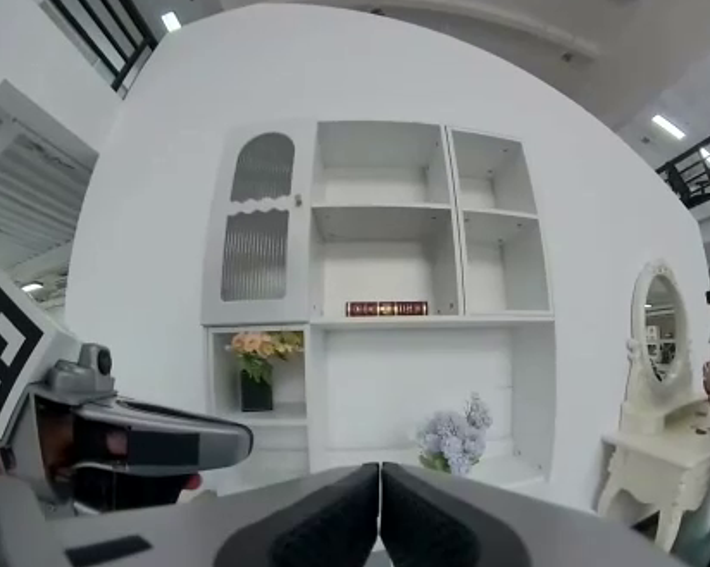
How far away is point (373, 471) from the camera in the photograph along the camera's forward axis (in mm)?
89

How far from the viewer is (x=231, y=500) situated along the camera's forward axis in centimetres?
5.9

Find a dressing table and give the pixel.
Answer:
(659, 455)

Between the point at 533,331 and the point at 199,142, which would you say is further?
the point at 199,142

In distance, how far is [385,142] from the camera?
2.932 feet

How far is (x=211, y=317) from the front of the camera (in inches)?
25.88

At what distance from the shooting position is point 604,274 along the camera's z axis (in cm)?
92.3

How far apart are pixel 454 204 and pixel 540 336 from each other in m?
0.492

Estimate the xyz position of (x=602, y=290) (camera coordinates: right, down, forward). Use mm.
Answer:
(1121, -23, 904)

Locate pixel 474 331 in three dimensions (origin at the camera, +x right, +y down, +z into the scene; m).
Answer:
(0.436, 0.166, 0.875)

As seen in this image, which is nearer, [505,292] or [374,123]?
[374,123]

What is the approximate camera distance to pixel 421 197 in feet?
3.300

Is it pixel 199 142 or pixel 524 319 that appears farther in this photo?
pixel 199 142

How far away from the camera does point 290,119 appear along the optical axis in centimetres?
80.8

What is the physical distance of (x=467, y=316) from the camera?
0.646m

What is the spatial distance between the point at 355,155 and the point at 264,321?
692mm

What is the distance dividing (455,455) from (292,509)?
442 millimetres

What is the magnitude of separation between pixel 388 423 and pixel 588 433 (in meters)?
0.921
